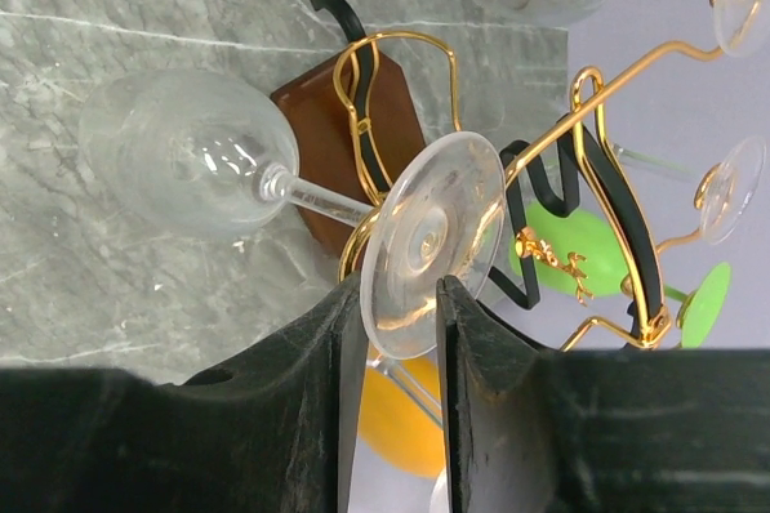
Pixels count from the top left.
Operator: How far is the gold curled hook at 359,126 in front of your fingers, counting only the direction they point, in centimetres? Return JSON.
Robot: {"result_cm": 22.9}
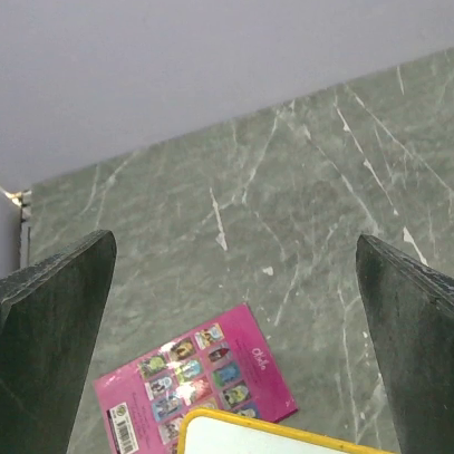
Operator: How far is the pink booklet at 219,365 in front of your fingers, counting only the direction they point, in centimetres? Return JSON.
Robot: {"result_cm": 8.3}
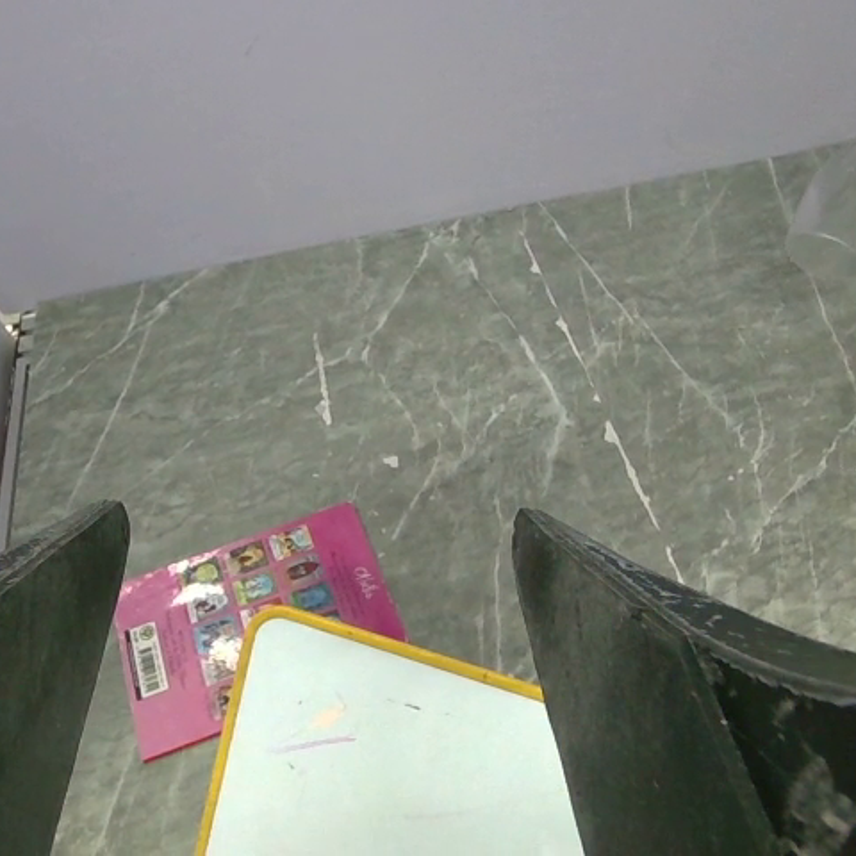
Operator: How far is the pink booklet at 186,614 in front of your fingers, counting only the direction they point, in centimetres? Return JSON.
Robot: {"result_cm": 14.8}
